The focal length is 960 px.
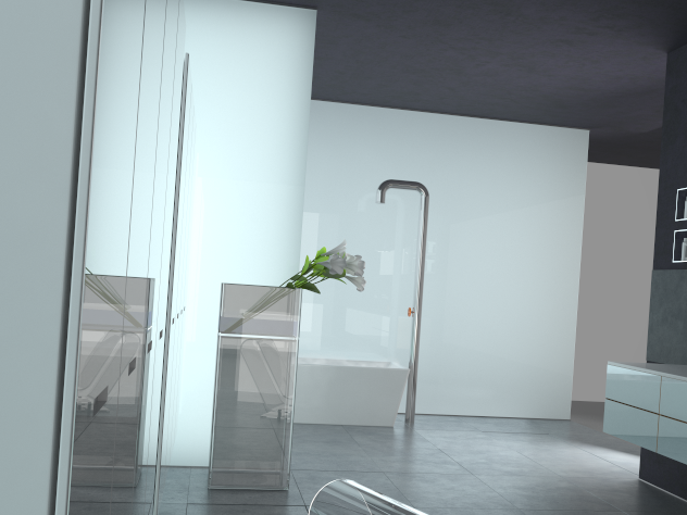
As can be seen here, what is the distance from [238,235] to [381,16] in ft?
7.11

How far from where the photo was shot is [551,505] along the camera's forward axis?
23.0ft

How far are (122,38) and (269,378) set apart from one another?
5.55 m

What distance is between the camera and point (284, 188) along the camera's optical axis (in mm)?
7935

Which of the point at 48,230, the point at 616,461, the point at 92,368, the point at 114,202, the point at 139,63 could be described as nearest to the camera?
the point at 48,230

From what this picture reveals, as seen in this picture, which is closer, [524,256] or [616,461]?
[616,461]

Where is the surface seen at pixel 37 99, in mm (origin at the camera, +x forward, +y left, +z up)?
(1398, 425, 220)

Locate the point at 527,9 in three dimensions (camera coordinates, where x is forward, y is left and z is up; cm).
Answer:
(750, -144, 194)

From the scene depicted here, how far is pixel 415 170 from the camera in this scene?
12.0 metres

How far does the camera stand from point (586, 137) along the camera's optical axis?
12.3m

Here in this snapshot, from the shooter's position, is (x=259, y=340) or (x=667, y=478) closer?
(x=259, y=340)

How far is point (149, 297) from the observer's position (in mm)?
2905

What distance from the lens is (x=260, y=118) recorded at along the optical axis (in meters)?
7.92

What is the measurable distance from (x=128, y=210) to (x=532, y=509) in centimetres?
551

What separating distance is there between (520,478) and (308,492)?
201 cm

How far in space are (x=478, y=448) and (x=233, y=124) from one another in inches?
160

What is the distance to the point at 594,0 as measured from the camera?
281 inches

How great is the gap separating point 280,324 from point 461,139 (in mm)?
5693

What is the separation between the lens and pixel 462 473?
26.7 ft

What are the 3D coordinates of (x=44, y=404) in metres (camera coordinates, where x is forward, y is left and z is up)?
(1.39, 0.42, -0.21)

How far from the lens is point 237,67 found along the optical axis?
790 cm

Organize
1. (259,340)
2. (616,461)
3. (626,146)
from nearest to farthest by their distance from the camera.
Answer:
(259,340), (616,461), (626,146)

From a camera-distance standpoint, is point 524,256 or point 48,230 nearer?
point 48,230
